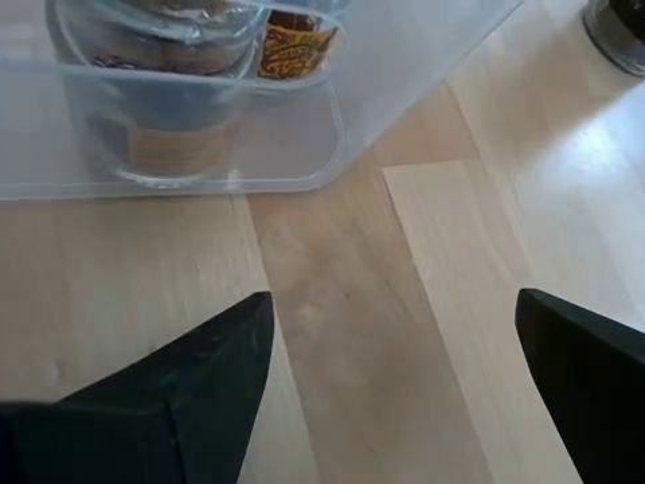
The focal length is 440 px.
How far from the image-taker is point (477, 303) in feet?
0.462

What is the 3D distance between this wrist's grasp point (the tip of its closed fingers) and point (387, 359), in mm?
21

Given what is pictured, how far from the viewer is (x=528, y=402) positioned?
0.133m

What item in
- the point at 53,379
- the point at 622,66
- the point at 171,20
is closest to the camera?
the point at 171,20

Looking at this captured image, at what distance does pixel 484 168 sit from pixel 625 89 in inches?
5.20

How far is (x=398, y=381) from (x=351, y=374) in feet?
0.047

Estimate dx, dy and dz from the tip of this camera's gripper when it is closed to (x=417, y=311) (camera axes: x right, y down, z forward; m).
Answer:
(0.011, 0.003, 0.024)

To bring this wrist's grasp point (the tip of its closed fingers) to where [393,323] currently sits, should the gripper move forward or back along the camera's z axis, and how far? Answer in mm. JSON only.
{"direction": "forward", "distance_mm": 20}

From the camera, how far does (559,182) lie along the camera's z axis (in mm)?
179

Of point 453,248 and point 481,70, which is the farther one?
point 481,70

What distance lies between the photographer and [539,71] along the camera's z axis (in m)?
0.205

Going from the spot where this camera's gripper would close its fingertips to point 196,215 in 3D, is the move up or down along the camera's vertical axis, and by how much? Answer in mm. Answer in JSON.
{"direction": "up", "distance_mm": 25}

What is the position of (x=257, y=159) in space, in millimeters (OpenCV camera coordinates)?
(-19, -24, 132)

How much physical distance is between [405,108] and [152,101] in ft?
0.344

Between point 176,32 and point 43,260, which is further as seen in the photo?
point 43,260

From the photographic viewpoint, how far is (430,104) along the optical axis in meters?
0.170

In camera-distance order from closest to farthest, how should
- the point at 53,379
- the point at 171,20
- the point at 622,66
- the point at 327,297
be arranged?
the point at 171,20 < the point at 53,379 < the point at 327,297 < the point at 622,66

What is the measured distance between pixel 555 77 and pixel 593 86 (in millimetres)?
27

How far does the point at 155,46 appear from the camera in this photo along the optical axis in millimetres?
77

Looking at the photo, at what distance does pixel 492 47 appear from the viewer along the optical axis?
0.199 meters

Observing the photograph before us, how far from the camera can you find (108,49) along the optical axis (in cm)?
7.8

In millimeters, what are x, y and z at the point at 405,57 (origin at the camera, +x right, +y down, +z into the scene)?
(34, -75, 175)

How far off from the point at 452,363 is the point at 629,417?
0.064 metres

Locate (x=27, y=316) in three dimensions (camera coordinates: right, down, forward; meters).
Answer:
(-0.064, 0.016, 0.100)

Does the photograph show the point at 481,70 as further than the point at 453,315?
Yes

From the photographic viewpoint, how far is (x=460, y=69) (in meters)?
0.184

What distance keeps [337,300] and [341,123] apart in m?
0.062
